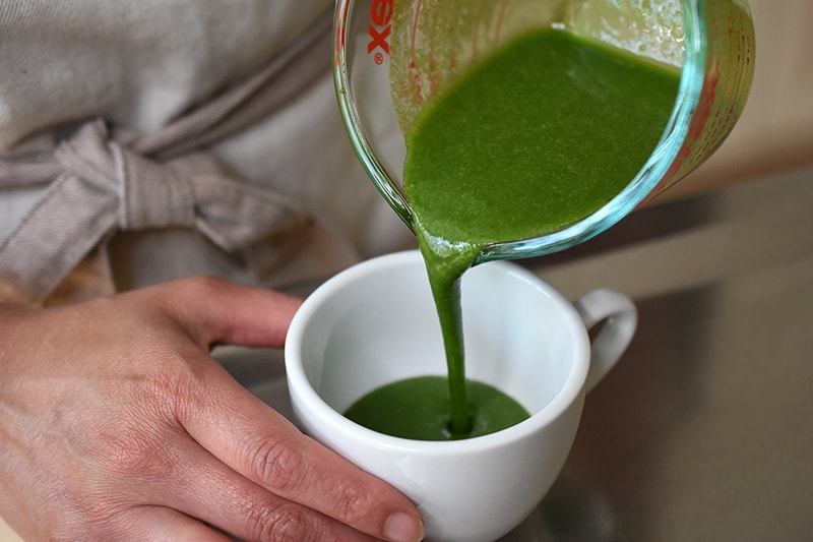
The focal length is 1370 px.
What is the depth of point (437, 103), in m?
0.443
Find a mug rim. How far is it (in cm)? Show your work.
Position in the image: (413, 445)
Edge pixels: (285, 354), (586, 375)
Size in pixels = sqrt((586 - 285)^2 + (375 - 354)^2) = 302 px
Actual size: about 8.7 cm
Depth = focal length * actual size / size in pixels = 1370 * 8.7 / 302 = 39.5 cm
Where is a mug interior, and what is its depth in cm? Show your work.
Position in the image: (410, 339)
Edge pixels: (304, 326), (586, 339)
Size in pixels = sqrt((586 - 304)^2 + (339 - 326)^2) = 282 px
Actual size: about 9.2 cm
Depth = focal length * actual size / size in pixels = 1370 * 9.2 / 282 = 44.7 cm
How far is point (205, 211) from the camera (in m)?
0.517
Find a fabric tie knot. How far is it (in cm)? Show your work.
Position in the image: (129, 180)
Edge pixels: (64, 141), (194, 221)
Size in pixels = sqrt((194 - 64)^2 + (221 - 141)^2) = 153 px
Actual size: about 5.5 cm
Depth = focal length * actual size / size in pixels = 1370 * 5.5 / 153 = 49.2 cm
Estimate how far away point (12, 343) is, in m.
0.455
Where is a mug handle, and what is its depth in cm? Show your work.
Position in the image: (610, 329)
Edge pixels: (591, 388), (610, 289)
Size in pixels = sqrt((610 - 591)^2 + (388 - 289)^2) = 101 px
Actual size: about 3.2 cm
Depth = focal length * actual size / size in pixels = 1370 * 3.2 / 101 = 43.4 cm
